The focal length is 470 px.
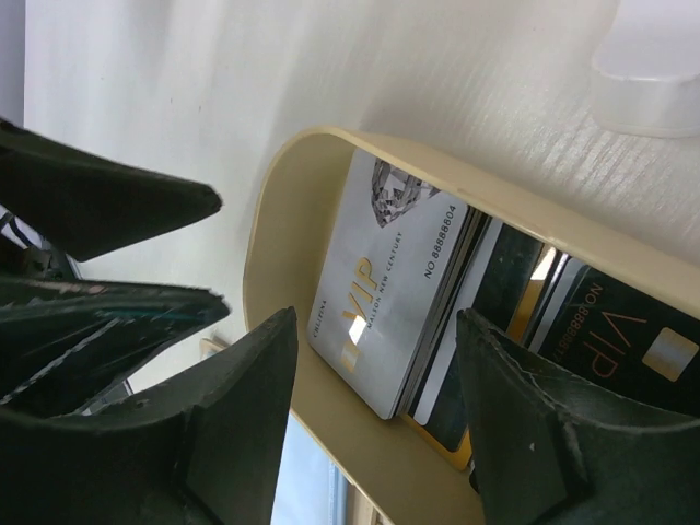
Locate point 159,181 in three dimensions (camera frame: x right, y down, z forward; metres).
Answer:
(-0.080, -0.034, 0.205)

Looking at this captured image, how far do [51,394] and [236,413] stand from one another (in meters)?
0.122

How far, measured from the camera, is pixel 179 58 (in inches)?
12.23

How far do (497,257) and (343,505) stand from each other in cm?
14.2

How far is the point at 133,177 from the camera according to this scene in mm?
201

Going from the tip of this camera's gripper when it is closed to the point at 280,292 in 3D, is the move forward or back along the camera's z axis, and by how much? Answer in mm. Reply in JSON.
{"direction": "forward", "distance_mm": 47}

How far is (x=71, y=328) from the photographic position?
0.526 ft

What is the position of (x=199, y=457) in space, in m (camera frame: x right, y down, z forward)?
(-0.022, 0.029, 0.072)

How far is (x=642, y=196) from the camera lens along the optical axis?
0.394ft

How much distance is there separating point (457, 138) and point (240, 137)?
0.478ft

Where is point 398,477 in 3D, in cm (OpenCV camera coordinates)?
(1.6, 7.0, 15.2)

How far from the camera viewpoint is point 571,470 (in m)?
0.059

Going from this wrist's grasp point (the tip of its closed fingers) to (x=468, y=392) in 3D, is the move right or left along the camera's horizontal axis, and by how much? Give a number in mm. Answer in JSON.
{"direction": "right", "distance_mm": 25}

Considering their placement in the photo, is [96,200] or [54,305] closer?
[54,305]

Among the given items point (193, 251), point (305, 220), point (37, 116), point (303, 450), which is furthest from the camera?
point (37, 116)

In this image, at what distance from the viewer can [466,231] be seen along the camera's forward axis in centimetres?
14.1

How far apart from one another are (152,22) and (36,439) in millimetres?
362

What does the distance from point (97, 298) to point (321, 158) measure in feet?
0.290

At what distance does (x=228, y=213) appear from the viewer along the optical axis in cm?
28.3

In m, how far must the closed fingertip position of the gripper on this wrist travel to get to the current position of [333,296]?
0.041

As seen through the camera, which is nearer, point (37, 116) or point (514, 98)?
point (514, 98)

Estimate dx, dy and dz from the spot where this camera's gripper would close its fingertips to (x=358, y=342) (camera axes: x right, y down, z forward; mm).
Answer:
(-5, 13, 31)

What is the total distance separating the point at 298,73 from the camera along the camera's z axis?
223 millimetres

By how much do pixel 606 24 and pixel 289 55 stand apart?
0.146m

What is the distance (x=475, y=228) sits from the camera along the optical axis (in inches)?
5.58

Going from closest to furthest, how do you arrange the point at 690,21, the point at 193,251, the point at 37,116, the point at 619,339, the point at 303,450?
the point at 690,21
the point at 619,339
the point at 303,450
the point at 193,251
the point at 37,116

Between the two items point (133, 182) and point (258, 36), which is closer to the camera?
point (133, 182)
